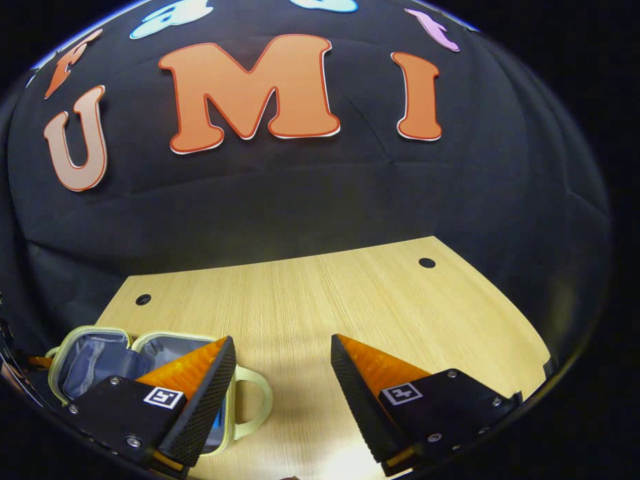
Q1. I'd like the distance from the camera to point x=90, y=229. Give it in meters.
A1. About 0.380 m

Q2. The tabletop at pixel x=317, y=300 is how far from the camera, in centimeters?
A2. About 50.3 cm

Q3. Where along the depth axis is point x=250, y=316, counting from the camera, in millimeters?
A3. About 449 mm

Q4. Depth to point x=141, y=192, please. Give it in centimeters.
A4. About 38.8 cm

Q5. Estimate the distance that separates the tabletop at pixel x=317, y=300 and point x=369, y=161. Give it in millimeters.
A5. About 386 mm

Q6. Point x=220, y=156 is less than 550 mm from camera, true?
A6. Yes

